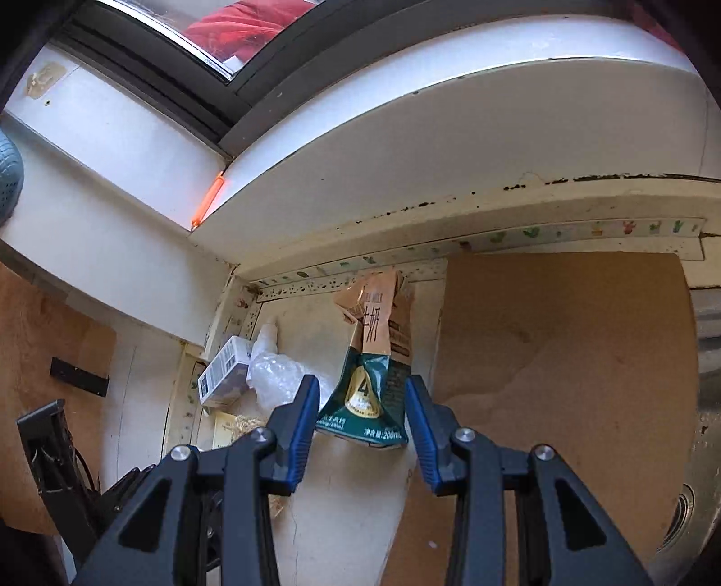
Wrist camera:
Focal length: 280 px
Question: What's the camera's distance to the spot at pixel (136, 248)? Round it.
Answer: 21cm.

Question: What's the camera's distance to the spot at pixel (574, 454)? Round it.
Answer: 9cm.

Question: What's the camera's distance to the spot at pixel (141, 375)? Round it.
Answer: 27cm.

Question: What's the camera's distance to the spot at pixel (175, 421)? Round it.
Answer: 29cm.

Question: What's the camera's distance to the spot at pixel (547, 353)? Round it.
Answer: 12cm.

